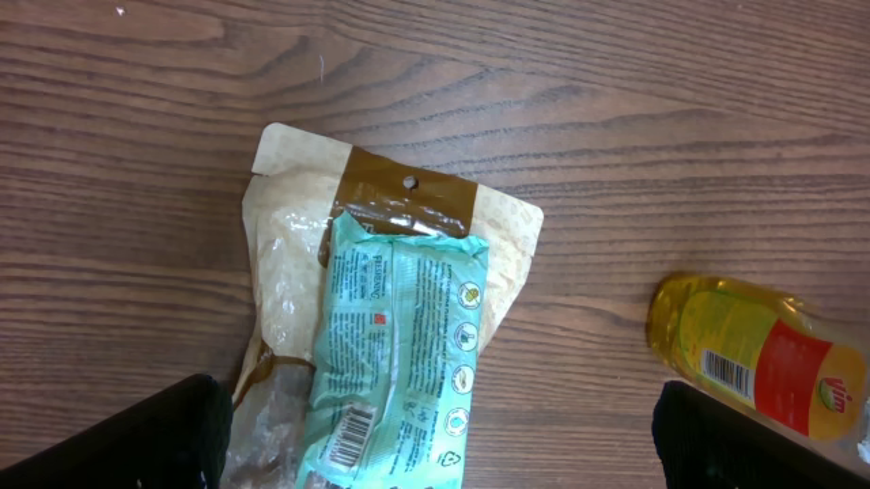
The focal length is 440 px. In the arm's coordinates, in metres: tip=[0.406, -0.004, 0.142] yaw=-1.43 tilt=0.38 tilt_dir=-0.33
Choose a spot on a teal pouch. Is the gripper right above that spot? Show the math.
Teal pouch: at (388, 414)
Going straight down, the gripper lands at: (392, 291)
Error right in the image ≈ -0.003 m
Error up in the image ≈ -0.055 m
Image right, in the arm's axes = (cos(yaw), sin(yaw)) = (cos(-1.43), sin(-1.43)) = (0.140, -0.990)
Image up, in the arm's axes = (-sin(yaw), cos(yaw)) = (0.990, 0.140)
Move = error right × image right + error up × image up = -0.003 × (0.140, -0.990) + (-0.055) × (0.990, 0.140) = (-0.055, -0.005) m
New position = tip + move = (0.406, -0.004) + (-0.055, -0.005) = (0.351, -0.009) m
Length of the move = √((-0.055)² + (-0.005)²) = 0.055 m
Lined up (within 0.02 m)? 0.055 ≥ 0.02, so no
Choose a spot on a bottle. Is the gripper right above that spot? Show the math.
Bottle: at (736, 334)
Going straight down, the gripper lands at: (392, 291)
Error right in the image ≈ 0.167 m
Error up in the image ≈ -0.024 m
Image right, in the arm's axes = (cos(yaw), sin(yaw)) = (cos(-1.43), sin(-1.43)) = (0.140, -0.990)
Image up, in the arm's axes = (-sin(yaw), cos(yaw)) = (0.990, 0.140)
Move = error right × image right + error up × image up = 0.167 × (0.140, -0.990) + (-0.024) × (0.990, 0.140) = (0.000, -0.169) m
New position = tip + move = (0.406, -0.004) + (0.000, -0.169) = (0.406, -0.173) m
Length of the move = √(0.000² + (-0.169)²) = 0.169 m
Lined up (within 0.02 m)? 0.169 ≥ 0.02, so no
